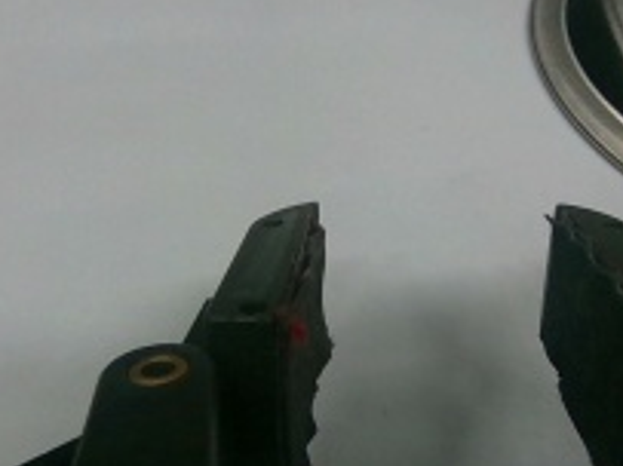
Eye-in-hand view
Quick sanity check: point 575,458 more than 0.07 metres out from the camera? Return a boolean. True
Let me know the depth of point 204,280. 0.138 metres
Which is closer: point 501,265, point 99,44? Point 501,265
Depth reading at point 265,262? 0.082 metres
Find the depth of point 154,255. 0.143 metres
camera to point 139,130 distance pls 0.166 metres
